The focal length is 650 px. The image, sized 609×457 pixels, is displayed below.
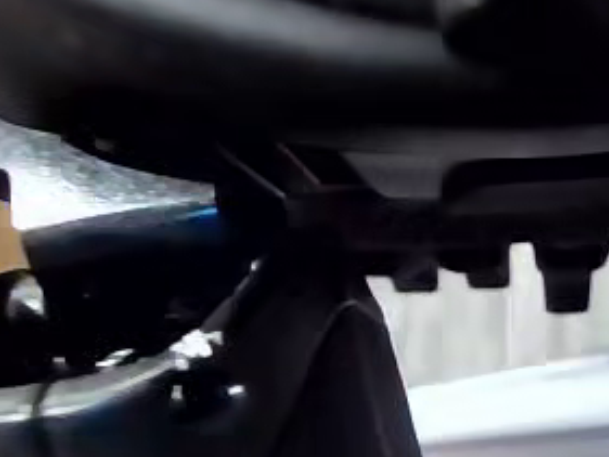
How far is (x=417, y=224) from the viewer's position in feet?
0.25

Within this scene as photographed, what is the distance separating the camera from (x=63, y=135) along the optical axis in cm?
7.1

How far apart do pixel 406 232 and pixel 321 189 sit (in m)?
0.01

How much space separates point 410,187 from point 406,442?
1.11 inches

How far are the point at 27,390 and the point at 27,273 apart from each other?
0.02 m

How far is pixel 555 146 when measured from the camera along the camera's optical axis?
62 mm

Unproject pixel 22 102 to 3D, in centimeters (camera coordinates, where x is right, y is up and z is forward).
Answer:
(-2.5, 1.1, 7.1)

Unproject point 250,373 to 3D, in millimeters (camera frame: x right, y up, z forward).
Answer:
(-5, -12, 57)

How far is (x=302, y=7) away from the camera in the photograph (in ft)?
0.19

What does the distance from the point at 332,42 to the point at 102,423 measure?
0.116 feet

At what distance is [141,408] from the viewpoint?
0.05 meters

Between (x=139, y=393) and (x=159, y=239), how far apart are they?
0.051ft

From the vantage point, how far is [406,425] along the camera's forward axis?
0.233 feet

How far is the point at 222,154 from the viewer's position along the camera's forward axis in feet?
0.22

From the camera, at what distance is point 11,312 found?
73 mm

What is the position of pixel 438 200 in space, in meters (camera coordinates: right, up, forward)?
(0.015, 0.003, 0.075)

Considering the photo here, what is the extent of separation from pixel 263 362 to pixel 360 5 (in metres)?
0.03

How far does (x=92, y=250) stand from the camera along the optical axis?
0.217 ft
